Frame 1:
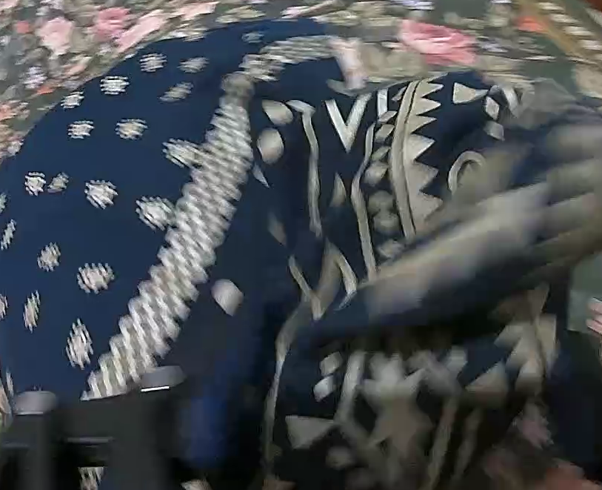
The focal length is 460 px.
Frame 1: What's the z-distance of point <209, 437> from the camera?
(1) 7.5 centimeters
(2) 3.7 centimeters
(1) 7.5 centimeters

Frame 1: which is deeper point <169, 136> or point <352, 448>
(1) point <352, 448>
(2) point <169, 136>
(2) point <169, 136>

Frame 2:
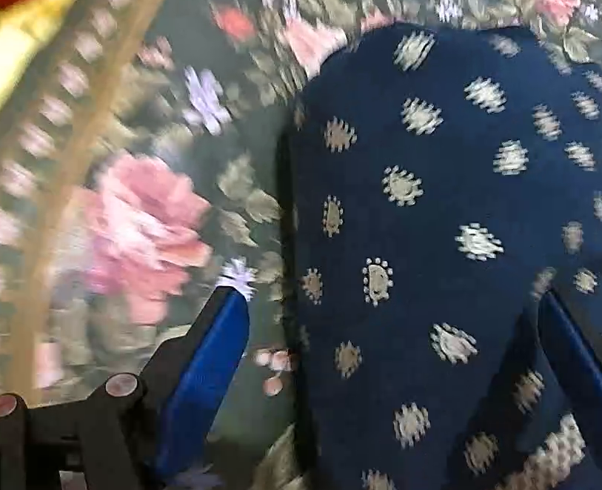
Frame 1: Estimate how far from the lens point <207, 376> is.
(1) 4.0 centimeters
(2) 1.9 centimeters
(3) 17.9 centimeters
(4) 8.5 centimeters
(4) 8.5 centimeters

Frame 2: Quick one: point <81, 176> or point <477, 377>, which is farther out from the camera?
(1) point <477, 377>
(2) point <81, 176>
(2) point <81, 176>

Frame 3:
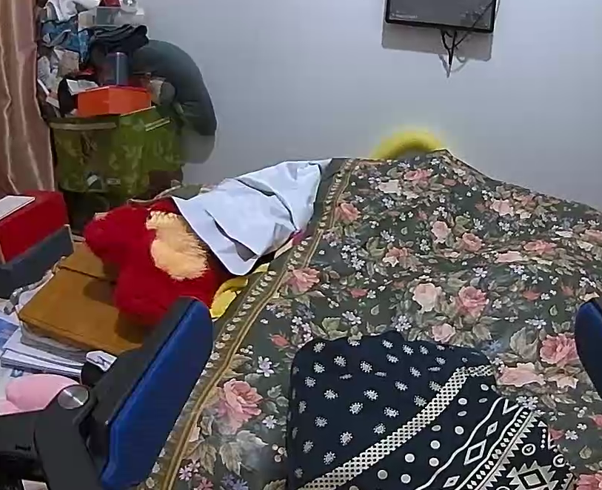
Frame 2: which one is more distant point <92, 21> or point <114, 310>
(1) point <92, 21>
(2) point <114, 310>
(1) point <92, 21>

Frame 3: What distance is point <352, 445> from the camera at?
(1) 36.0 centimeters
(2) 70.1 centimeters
(1) 36.0 centimeters

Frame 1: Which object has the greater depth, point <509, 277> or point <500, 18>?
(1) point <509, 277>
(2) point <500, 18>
(2) point <500, 18>

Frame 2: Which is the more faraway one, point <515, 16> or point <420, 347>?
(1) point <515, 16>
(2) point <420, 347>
(1) point <515, 16>

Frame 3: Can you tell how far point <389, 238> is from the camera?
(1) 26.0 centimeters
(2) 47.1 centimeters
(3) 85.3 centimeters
(3) 85.3 centimeters

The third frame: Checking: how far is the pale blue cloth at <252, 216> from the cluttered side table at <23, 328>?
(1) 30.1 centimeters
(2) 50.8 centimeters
(2) 50.8 centimeters

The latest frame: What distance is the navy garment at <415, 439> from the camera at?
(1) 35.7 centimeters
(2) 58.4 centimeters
(1) 35.7 centimeters

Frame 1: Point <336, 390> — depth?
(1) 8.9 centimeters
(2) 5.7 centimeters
(1) 8.9 centimeters

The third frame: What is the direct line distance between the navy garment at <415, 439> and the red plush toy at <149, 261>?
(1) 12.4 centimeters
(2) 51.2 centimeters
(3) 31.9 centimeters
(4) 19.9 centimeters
(2) 51.2 centimeters

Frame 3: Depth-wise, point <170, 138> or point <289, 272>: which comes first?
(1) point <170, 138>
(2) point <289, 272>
(2) point <289, 272>

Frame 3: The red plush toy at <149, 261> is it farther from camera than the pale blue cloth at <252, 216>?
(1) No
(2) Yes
(1) No

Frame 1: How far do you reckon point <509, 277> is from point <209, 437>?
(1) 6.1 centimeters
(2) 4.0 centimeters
(1) 6.1 centimeters

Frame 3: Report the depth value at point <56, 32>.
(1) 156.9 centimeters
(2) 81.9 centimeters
(1) 156.9 centimeters

